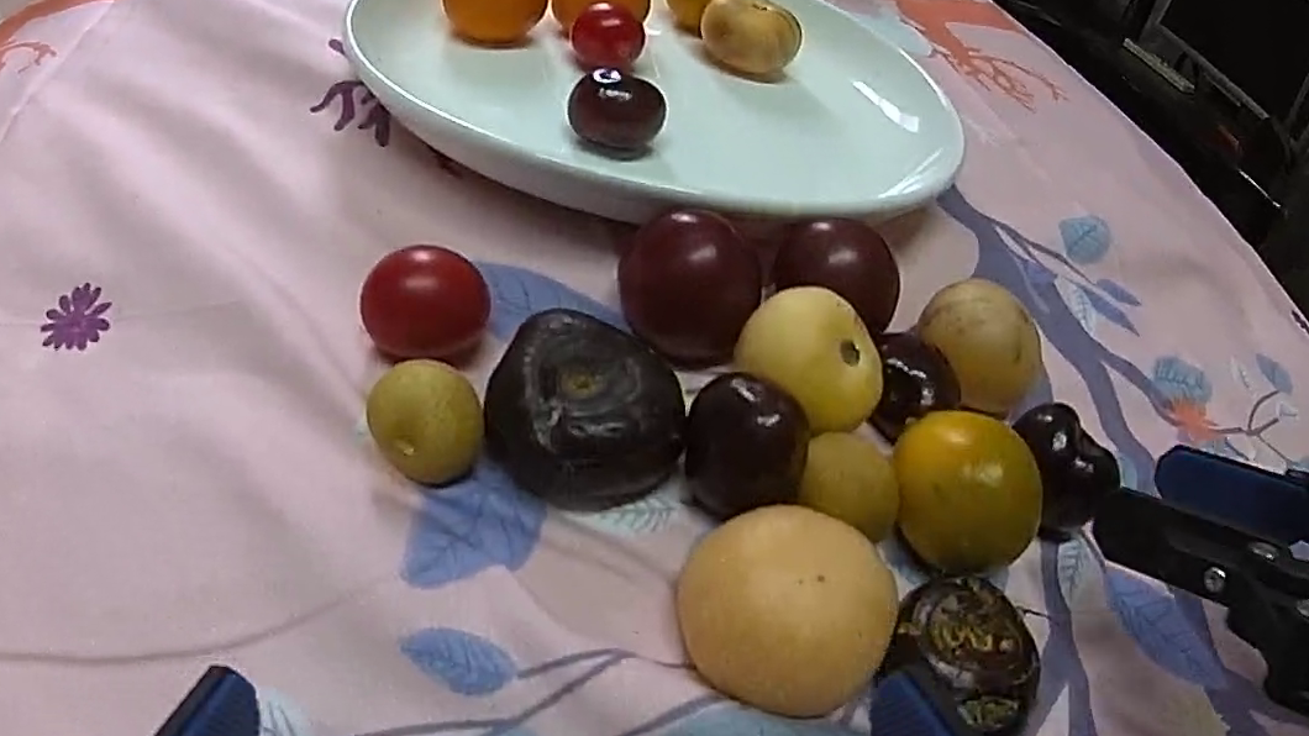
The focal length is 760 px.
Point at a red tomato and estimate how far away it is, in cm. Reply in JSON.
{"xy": [427, 303], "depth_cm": 18.2}
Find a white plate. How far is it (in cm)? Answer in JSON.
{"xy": [853, 130], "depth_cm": 29.7}
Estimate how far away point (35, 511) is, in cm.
15.6
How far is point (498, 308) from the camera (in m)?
0.21
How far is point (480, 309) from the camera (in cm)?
18.9
